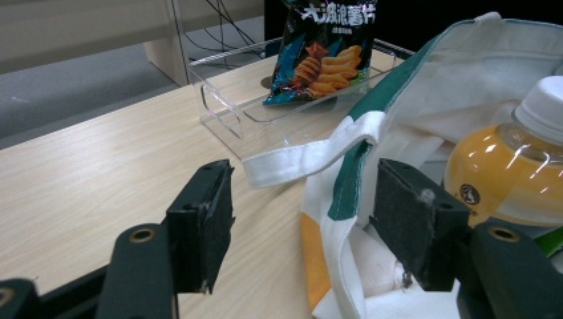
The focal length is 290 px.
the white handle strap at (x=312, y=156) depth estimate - 18 centimeters
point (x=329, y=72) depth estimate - 36 centimeters
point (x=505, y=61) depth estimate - 27 centimeters
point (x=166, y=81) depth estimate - 178 centimeters
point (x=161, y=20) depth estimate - 141 centimeters
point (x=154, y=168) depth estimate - 32 centimeters
